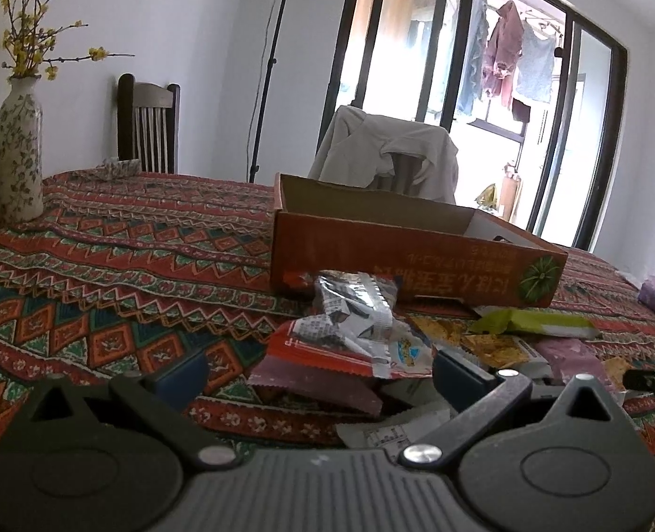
Please identify which of pixel column 349, row 121 and pixel column 508, row 85 is nearest the camera. Pixel column 349, row 121.
Which sits further from the lens, pixel column 407, row 29 or pixel column 534, row 77? Pixel column 534, row 77.
Say whether pixel column 334, row 233 is located less than 0.4 m from the camera that shot this. Yep.
Could you tell me how far apart pixel column 508, row 85 and pixel column 106, row 172 really are? 3.38 m.
what is distance of pixel column 106, row 172 to the camera 0.57 m.
Say the depth of pixel column 276, row 203. 0.31 m.
